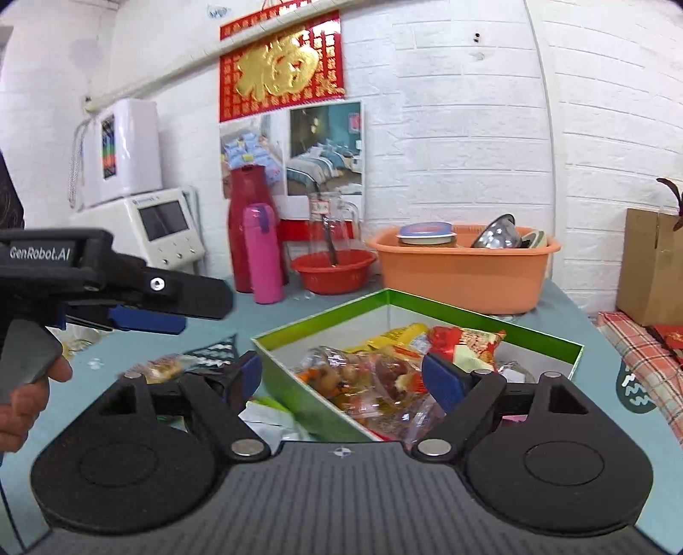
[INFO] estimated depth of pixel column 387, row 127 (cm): 65.7
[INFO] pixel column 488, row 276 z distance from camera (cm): 44.0
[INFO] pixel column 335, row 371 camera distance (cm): 27.0
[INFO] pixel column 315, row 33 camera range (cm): 61.6
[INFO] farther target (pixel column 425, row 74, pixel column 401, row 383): pixel column 425, row 74
